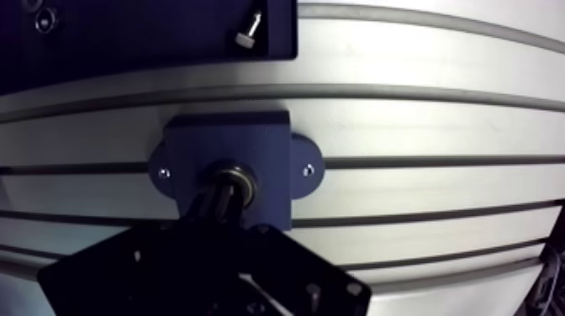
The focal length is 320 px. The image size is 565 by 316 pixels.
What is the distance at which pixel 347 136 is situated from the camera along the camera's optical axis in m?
0.21

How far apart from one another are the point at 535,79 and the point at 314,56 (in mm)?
177

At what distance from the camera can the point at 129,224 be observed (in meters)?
0.24

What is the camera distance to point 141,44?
0.568ft

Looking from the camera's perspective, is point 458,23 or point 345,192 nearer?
point 458,23

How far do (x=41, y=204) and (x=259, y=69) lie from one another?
0.23 metres

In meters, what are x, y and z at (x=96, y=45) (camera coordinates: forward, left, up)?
(0.172, 0.117, 0.077)

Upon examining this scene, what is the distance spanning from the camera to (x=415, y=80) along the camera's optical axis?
189mm

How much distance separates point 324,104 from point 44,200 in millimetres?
253

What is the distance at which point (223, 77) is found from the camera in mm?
190

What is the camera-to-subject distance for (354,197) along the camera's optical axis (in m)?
0.23

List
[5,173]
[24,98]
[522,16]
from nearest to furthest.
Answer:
[522,16] → [24,98] → [5,173]

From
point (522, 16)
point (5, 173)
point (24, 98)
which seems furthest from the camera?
point (5, 173)

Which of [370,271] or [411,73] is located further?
[370,271]

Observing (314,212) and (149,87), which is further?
(314,212)

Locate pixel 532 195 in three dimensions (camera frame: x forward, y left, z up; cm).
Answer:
(23.2, -23.7, -2.7)

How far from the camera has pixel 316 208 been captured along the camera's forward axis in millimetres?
234

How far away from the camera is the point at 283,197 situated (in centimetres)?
19.9

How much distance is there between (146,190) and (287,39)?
0.15 m

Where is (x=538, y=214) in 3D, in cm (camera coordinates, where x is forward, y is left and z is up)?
(24.4, -26.0, -4.8)

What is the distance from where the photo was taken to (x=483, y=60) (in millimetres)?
181

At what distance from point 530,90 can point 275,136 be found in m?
0.20

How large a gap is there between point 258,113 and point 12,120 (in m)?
0.21
